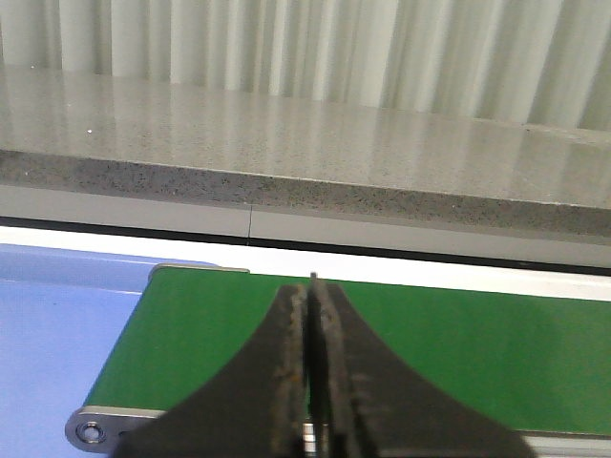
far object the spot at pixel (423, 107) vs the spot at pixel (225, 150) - The spot at pixel (423, 107).
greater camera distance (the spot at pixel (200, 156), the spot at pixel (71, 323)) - The spot at pixel (200, 156).
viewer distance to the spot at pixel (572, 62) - 1.043 meters.
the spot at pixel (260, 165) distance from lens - 0.594 meters.
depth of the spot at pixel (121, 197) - 0.571 meters.
